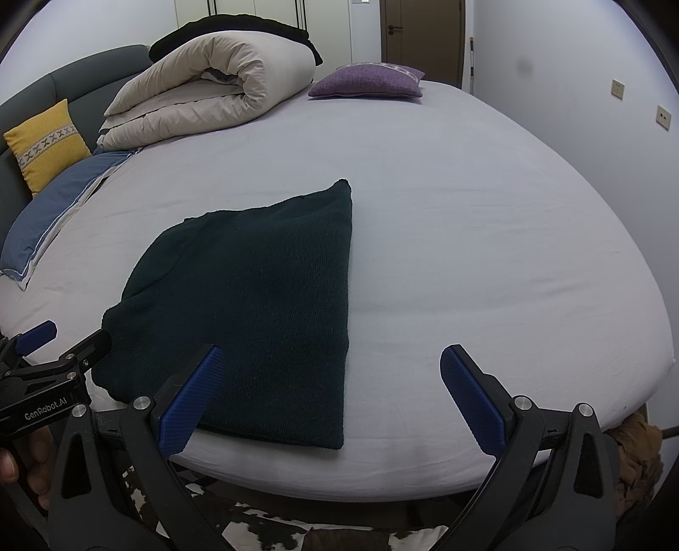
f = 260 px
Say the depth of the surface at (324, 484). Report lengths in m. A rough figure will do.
0.13 meters.
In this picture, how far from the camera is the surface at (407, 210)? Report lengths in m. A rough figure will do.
0.31 meters.
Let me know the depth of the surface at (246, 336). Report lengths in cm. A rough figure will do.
20 centimeters.
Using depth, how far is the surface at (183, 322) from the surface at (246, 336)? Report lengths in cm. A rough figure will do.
7 centimeters.
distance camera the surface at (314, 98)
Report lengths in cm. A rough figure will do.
81 centimeters.
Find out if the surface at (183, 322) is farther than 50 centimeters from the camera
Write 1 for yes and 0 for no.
0
